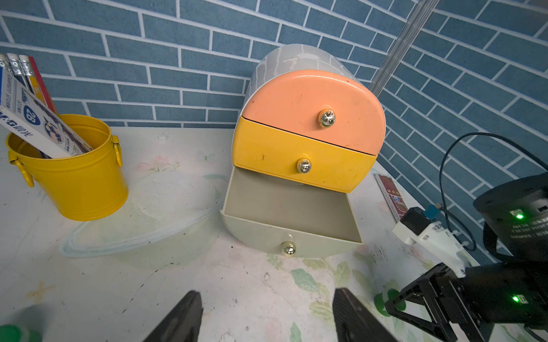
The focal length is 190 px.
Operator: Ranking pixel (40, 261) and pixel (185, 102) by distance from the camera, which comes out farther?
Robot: pixel (185, 102)
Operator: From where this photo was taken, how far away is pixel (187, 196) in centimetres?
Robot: 37.1
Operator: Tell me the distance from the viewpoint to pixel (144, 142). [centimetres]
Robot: 43.3
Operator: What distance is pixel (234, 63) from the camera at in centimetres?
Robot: 46.8
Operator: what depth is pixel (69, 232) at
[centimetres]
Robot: 27.7
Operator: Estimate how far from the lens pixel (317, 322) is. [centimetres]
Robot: 29.1
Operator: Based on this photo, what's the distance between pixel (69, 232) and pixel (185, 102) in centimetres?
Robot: 33.9
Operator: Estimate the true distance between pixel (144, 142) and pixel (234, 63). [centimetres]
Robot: 27.3
